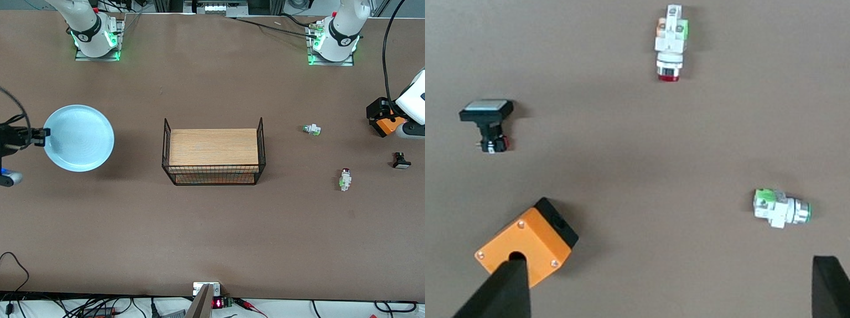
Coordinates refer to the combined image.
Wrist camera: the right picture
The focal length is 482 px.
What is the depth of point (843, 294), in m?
0.123
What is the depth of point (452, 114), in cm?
58.4
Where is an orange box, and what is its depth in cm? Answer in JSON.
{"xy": [525, 241], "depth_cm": 53.2}
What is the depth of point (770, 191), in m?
0.569
